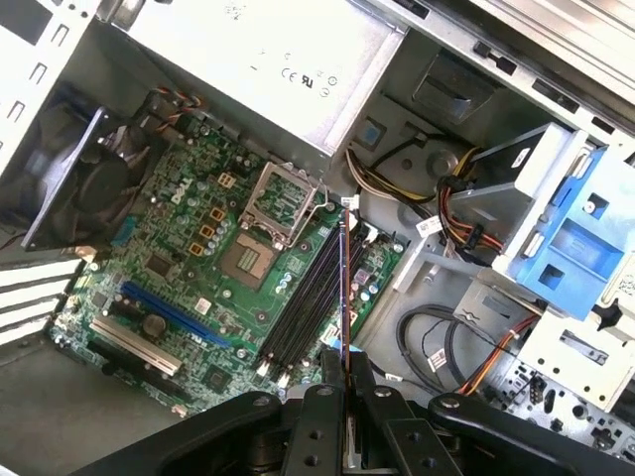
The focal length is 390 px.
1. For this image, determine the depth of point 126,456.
8.1 centimetres.
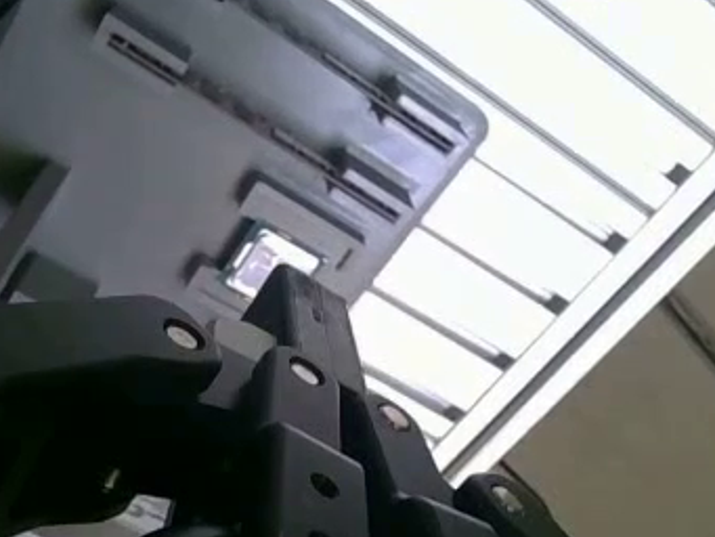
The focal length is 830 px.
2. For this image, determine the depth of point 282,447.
9.3 centimetres.
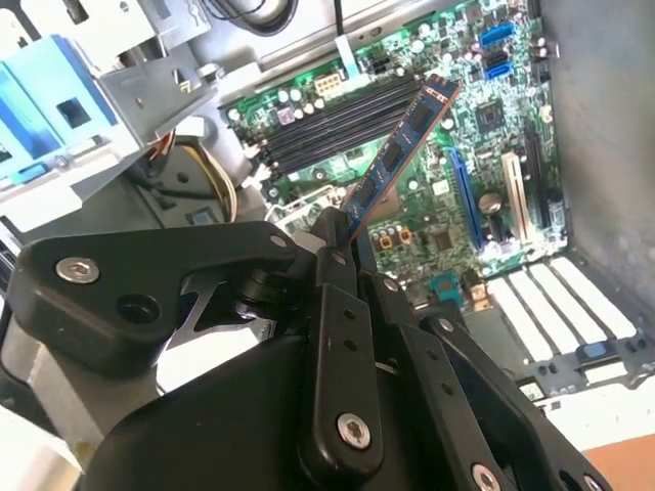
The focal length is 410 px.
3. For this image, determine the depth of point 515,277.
39.4 centimetres.
